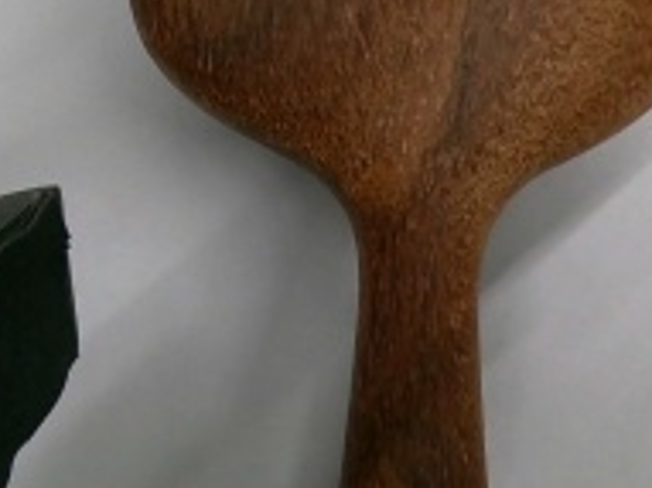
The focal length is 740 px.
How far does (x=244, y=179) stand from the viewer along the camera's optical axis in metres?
0.129

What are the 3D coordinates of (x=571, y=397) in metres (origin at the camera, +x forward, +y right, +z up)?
(0.135, 0.045, -0.028)

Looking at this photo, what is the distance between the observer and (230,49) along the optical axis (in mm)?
96

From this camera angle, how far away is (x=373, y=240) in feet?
0.332

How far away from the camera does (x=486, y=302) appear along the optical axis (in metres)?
0.134

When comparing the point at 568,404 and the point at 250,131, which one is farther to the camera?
the point at 568,404

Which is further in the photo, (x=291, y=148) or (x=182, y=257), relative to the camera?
(x=182, y=257)

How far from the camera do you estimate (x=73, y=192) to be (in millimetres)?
126

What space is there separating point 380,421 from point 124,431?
0.153ft

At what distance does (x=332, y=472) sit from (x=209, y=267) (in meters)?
0.041

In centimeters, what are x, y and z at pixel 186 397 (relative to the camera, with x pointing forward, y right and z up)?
(12.7, -2.4, -2.6)

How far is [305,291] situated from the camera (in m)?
0.130

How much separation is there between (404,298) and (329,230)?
0.033 metres

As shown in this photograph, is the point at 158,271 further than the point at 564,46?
Yes

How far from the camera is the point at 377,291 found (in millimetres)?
102

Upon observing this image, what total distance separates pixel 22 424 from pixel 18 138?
6.0 cm

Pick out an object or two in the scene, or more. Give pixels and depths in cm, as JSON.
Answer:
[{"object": "hairbrush", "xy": [428, 15], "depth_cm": 9.3}]

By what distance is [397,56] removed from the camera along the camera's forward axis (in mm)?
94
